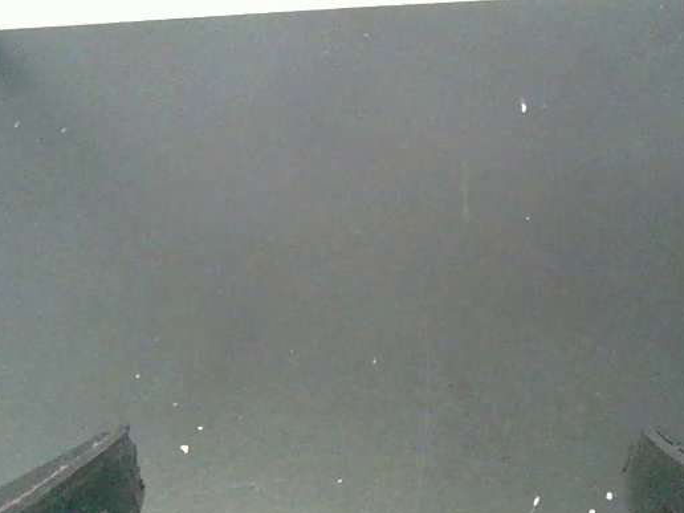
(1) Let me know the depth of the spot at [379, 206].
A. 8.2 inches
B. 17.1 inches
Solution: B
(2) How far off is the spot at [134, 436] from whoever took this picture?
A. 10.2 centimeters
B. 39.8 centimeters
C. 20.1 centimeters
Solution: B
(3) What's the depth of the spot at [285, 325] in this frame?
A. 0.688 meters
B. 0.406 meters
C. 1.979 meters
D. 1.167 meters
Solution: B
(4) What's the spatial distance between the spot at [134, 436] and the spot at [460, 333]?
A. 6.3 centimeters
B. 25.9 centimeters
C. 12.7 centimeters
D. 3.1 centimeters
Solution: B
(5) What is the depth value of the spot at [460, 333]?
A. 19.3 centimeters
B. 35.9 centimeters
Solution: B
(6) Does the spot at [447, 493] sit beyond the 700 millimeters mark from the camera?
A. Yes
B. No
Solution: B
